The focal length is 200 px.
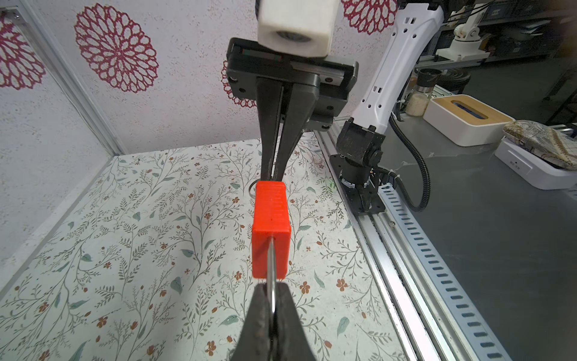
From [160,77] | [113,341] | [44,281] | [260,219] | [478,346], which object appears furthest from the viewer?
[160,77]

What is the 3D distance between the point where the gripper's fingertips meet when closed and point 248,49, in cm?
15.6

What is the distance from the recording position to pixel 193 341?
1.024 feet

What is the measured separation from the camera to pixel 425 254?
0.37m

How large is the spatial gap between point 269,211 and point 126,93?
2.501 ft

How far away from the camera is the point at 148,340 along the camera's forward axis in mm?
318

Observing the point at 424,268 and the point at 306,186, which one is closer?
the point at 424,268

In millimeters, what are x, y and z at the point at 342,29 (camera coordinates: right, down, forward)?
(207, -406, 586)

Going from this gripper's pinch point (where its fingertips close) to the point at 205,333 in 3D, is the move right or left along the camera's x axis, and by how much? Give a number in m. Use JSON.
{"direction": "left", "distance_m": 0.102}

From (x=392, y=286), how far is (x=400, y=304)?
26 millimetres

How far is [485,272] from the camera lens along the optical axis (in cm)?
34.1

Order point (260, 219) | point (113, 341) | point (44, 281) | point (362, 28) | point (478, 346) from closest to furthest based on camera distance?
point (260, 219)
point (478, 346)
point (113, 341)
point (44, 281)
point (362, 28)

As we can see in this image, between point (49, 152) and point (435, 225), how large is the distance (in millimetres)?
964

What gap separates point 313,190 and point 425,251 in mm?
245

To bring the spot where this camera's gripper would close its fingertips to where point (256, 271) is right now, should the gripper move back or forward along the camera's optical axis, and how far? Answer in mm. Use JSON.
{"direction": "forward", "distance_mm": 19}

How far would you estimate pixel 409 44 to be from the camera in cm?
34.4

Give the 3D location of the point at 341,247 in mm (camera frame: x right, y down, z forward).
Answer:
(138, 127, 397)

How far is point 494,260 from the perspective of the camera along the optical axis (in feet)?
1.16

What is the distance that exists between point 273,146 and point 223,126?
63.5cm

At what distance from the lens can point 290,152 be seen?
0.16 meters

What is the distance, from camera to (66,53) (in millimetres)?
575

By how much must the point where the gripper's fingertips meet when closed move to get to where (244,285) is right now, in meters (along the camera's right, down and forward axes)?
(-0.047, 0.129, 0.269)

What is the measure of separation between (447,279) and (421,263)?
0.125 ft

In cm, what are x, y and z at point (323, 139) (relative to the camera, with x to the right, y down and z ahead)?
(17.1, -11.9, 66.2)

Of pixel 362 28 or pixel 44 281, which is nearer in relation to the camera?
pixel 44 281

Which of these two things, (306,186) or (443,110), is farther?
(443,110)

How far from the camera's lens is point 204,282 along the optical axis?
0.37 meters
